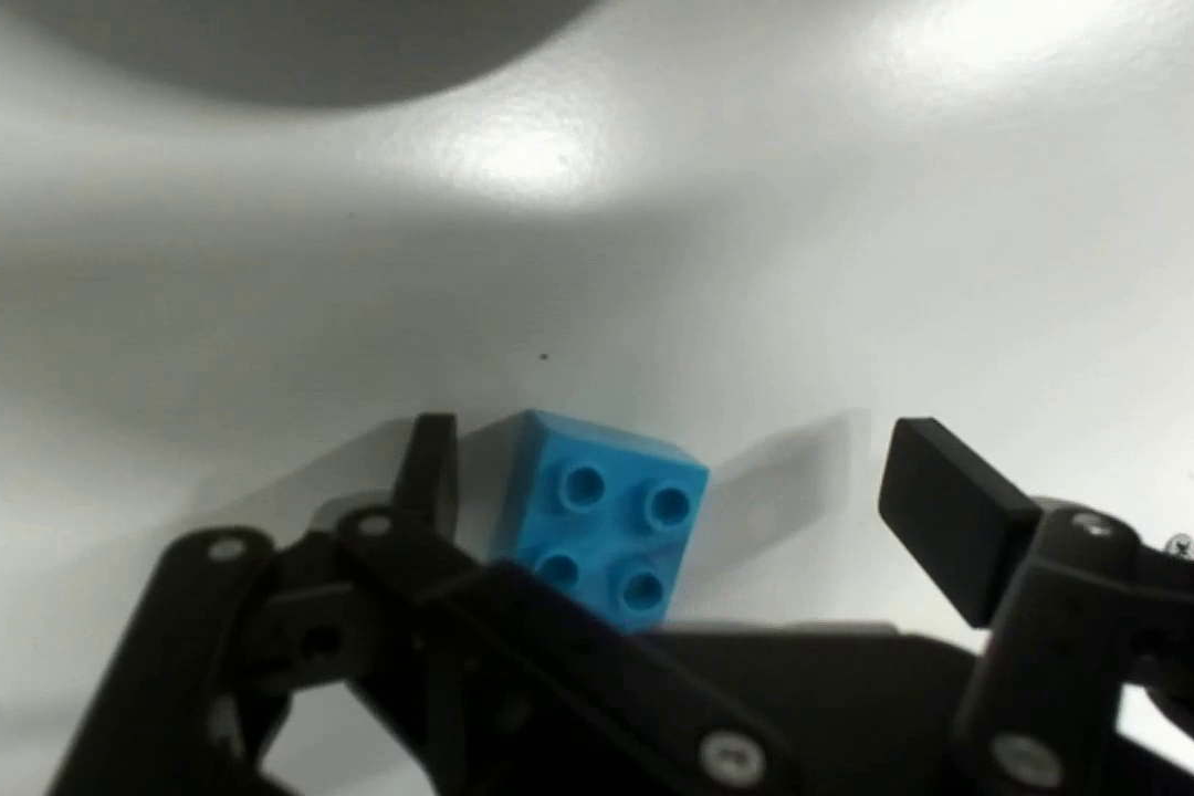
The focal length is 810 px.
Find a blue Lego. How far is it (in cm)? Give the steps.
Pixel: (608, 484)
Opposite edges: (508, 494), (684, 549)
Apparent size = √((684 − 508)² + (549 − 494)²) = 184 px
True size ≈ 3.4 cm
Depth = focal length × true size / apparent size = 810 × 3.4 / 184 = 15.0 cm
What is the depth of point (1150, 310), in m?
0.179
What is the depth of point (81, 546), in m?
0.154
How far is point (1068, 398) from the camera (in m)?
0.180
